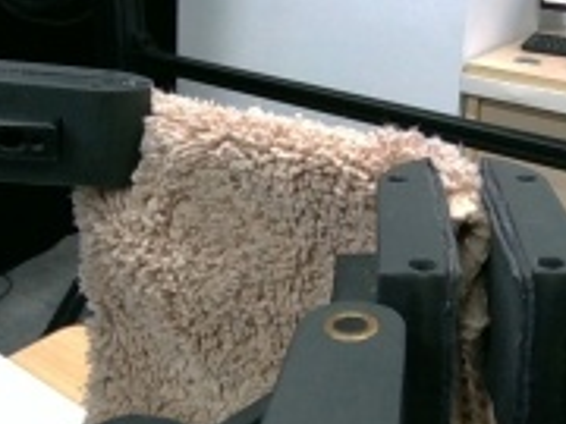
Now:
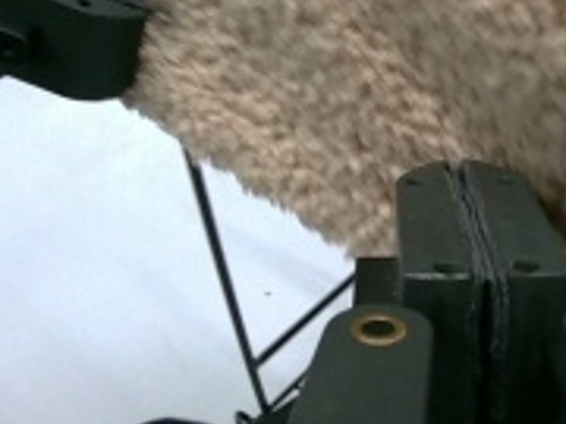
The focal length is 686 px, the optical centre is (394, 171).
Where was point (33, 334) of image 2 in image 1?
out of view
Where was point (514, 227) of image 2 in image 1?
on the gripper
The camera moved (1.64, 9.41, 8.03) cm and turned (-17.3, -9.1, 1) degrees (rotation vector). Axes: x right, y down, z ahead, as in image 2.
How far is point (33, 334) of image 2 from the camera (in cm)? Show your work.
In image 1: out of view, so can't triangulate
Depth ~ 39.3 cm
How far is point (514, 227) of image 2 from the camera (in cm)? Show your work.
In image 1: it moves with the camera, so can't triangulate
Depth ~ 8.8 cm
